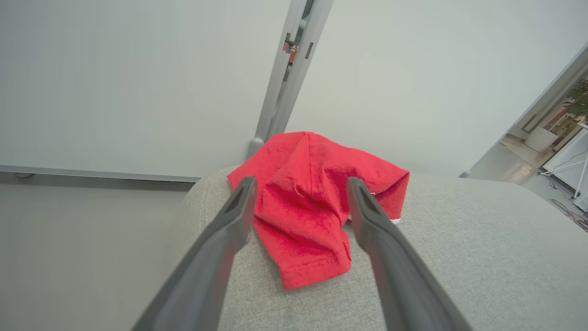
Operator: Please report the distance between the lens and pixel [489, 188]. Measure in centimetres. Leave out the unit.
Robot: 57.3
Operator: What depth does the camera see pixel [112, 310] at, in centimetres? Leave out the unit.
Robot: 41.0
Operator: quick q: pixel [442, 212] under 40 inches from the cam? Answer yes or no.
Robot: Yes.
